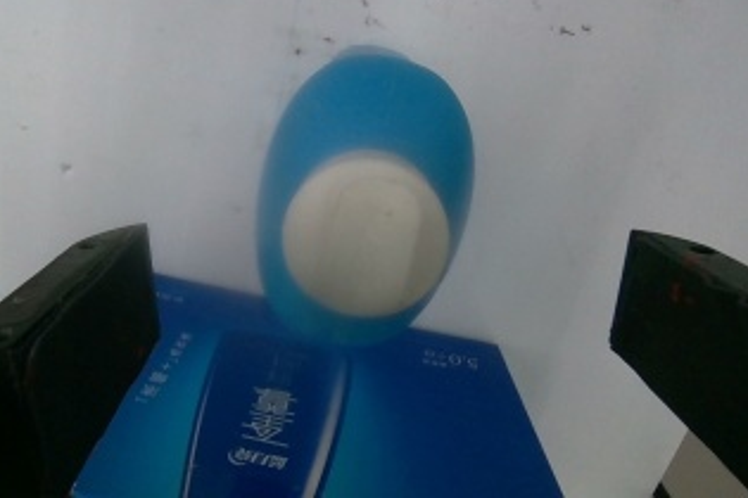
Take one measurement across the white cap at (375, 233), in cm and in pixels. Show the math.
Actual size ≈ 3.2 cm
Edges: (283, 233), (447, 233)
Size in the image = 447 - 283 = 164 px
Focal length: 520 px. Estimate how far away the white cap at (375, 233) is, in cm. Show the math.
Depth = focal length · actual size / size in the image = 520 · 3.2 / 164 = 10.1 cm
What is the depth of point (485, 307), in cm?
31.3
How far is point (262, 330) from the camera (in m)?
0.28
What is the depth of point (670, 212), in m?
0.29
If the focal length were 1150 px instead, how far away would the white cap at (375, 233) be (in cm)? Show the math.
Depth = focal length · actual size / size in the image = 1150 · 3.2 / 164 = 22.4 cm
